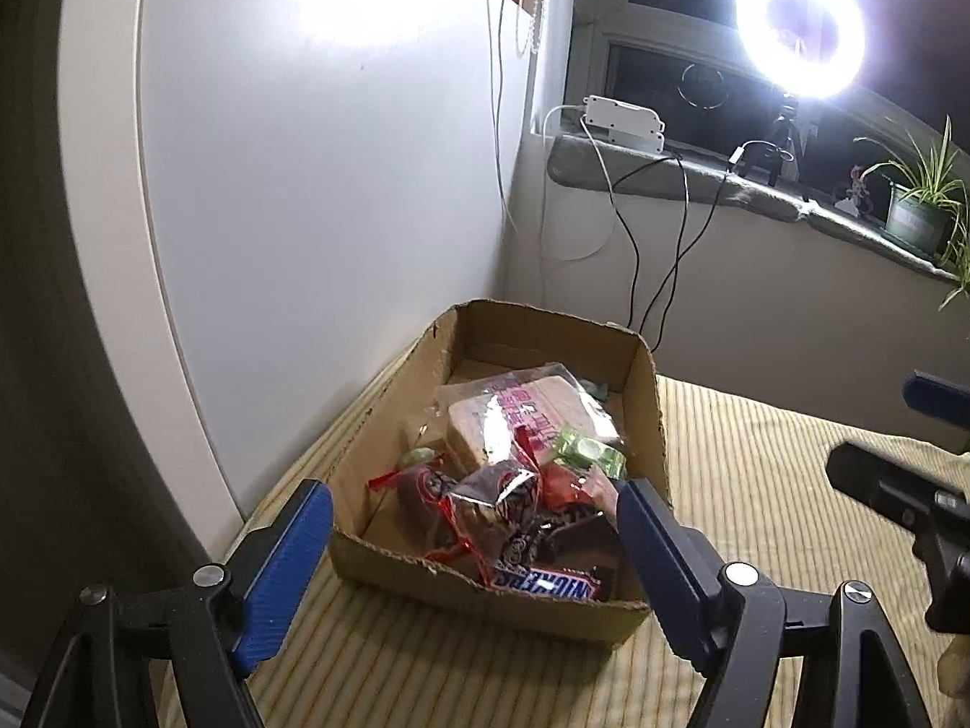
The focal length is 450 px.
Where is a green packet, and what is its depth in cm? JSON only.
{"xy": [582, 452], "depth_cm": 26.6}
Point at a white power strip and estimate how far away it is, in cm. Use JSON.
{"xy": [634, 126], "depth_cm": 62.4}
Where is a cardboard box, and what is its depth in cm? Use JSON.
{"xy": [481, 338], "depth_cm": 40.3}
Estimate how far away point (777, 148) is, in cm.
57.4
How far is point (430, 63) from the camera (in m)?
0.32
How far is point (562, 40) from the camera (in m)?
0.70
